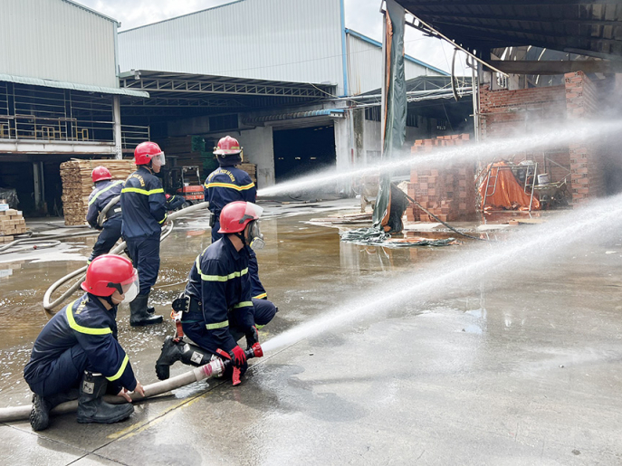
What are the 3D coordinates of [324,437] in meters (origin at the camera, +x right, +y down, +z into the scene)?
(0.07, 1.11, 3.03)

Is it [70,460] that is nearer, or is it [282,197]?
[70,460]

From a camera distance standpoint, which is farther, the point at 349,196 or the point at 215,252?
the point at 349,196

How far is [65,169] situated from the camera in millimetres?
19774

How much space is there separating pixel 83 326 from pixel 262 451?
1.28m

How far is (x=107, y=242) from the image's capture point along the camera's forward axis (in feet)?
22.2

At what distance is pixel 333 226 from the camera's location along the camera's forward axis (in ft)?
48.2

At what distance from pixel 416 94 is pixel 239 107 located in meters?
10.9

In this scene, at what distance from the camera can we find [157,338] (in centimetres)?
509

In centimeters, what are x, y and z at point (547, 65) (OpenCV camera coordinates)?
(517, -366, 1234)

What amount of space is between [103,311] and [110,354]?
0.85 ft

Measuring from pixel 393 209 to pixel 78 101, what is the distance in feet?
61.4

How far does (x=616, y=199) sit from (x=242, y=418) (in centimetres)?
1411

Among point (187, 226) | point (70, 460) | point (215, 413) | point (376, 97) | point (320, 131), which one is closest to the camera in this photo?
point (70, 460)

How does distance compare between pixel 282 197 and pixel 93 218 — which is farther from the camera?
pixel 282 197

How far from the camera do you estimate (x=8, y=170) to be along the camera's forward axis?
86.5ft

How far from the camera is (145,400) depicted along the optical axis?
3.67 meters

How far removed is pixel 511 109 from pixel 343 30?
17.8 metres

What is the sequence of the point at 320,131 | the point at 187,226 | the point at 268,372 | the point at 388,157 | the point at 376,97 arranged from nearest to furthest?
1. the point at 268,372
2. the point at 388,157
3. the point at 187,226
4. the point at 376,97
5. the point at 320,131

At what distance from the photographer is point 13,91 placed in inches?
846

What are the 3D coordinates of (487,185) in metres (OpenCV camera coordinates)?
(4.86, -1.32, 15.50)

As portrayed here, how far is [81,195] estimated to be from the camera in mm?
19193

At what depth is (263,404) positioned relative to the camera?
139 inches
